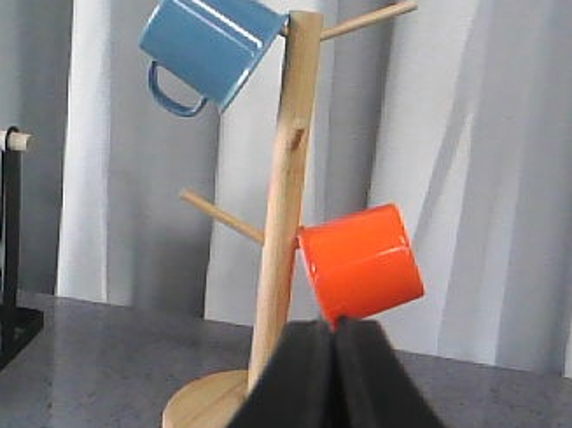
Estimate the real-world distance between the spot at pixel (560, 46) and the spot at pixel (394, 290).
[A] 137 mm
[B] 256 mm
[B] 256 mm

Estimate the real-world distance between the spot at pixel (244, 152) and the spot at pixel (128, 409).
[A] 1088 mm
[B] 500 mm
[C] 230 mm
[C] 230 mm

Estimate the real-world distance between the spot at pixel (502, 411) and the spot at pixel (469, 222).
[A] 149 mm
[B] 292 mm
[A] 149 mm

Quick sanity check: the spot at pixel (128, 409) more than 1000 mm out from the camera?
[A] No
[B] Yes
[A] No

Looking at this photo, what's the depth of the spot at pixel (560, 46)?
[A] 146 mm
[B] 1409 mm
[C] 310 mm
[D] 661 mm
[D] 661 mm

